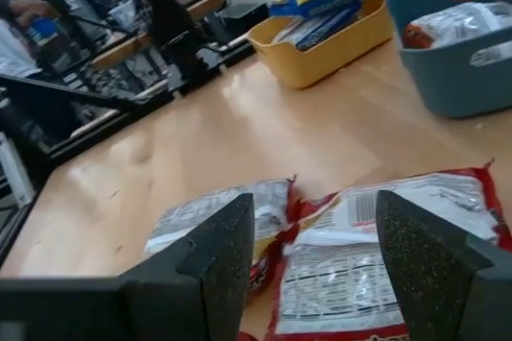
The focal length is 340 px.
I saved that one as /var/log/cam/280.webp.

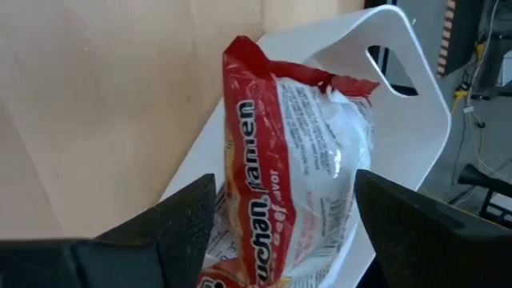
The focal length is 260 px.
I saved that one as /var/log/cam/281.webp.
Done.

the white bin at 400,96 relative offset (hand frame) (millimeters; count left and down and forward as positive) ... (-88, -24, 81)
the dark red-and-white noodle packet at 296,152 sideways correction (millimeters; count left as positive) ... -4
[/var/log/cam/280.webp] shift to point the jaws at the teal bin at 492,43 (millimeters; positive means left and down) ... (-140, -44)
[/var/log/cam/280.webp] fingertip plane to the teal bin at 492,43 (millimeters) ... 158
